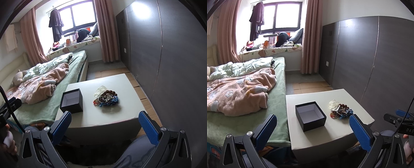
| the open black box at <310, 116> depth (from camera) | 401 mm |
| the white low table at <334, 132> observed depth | 319 mm |
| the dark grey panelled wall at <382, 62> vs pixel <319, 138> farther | the dark grey panelled wall at <382, 62> |
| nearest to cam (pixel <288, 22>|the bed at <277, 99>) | the bed at <277, 99> |
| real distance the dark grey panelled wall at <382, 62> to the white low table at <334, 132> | 720 mm |
